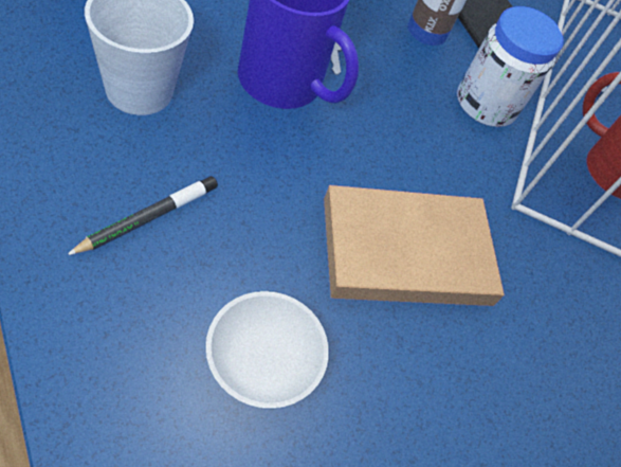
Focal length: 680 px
Depth check: which is nearer the camera, the bowl at (267, 349) or the cup at (144, 28)?
The bowl
Between the mug at (293, 37) and the cup at (144, 28), what's the distance?
4.8 inches
What is the depth value of the mug at (293, 37)?
20.4 inches
Determine whether the box at (409, 248) is positioned at a distance of less than 30 inches from the camera.
Yes
For this image, is the spot at pixel (90, 104) less than 13 inches away from the camera?
No
